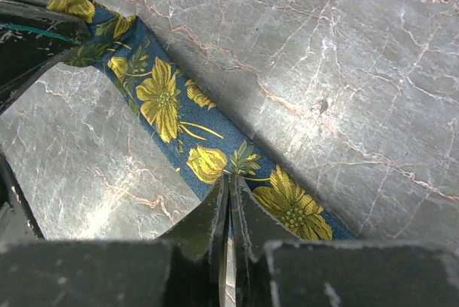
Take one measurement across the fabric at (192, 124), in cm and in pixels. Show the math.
Physical size ~ 3.9 cm
Opposite edges: (164, 153), (214, 103)
Size in pixels = sqrt((214 - 164)**2 + (153 - 103)**2) = 71 px
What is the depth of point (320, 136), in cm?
14.6
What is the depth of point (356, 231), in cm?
13.7
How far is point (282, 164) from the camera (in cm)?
15.5
